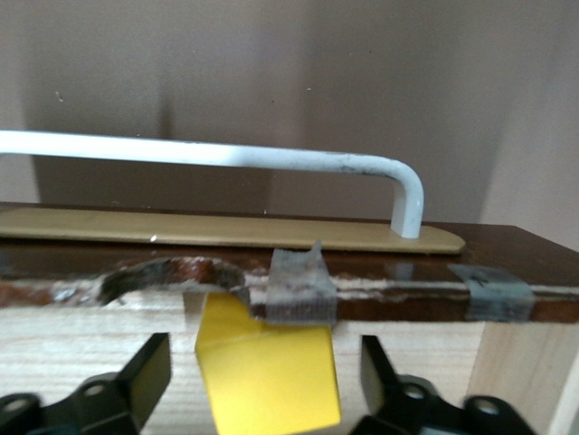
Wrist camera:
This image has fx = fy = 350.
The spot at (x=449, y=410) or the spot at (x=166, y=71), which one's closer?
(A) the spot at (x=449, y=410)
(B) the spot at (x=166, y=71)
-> A
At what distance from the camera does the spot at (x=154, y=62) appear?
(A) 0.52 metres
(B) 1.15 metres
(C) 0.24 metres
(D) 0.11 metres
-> C
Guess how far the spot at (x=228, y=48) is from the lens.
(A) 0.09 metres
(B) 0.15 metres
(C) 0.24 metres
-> C
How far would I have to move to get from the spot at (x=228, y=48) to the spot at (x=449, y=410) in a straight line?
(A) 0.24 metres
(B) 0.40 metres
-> A
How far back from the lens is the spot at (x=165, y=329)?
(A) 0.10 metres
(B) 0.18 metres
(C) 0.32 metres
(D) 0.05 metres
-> B
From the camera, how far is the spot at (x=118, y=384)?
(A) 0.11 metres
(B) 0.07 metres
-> A
